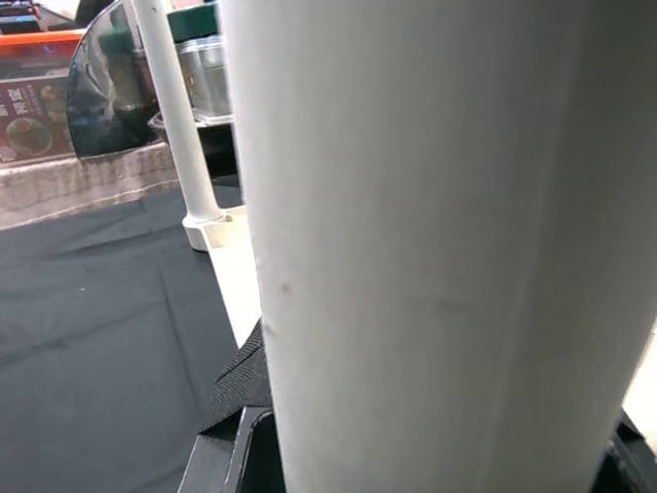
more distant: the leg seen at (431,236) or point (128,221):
point (128,221)
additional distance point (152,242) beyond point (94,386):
217 mm
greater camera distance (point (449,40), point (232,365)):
point (232,365)
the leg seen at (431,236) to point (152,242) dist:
560 mm
